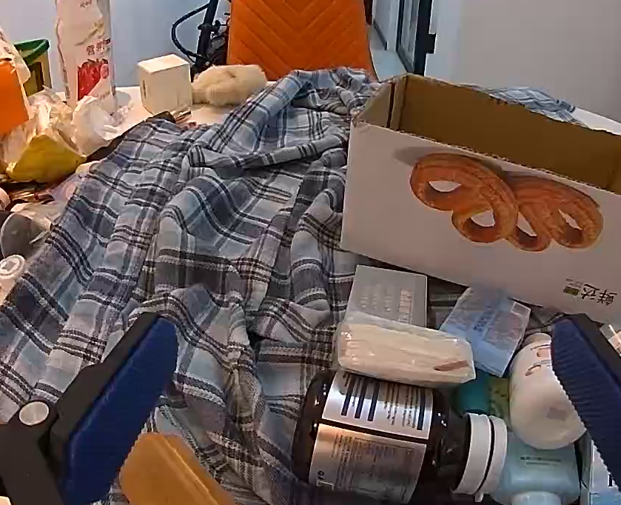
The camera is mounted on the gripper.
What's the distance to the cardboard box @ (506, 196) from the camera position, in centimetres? 24.5cm
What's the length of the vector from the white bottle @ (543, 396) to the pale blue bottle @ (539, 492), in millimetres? 46mm
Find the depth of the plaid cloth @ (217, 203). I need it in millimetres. 363mm
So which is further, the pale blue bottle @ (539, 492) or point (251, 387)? point (251, 387)
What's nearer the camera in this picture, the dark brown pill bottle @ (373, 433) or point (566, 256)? the dark brown pill bottle @ (373, 433)
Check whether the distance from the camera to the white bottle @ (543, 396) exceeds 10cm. yes
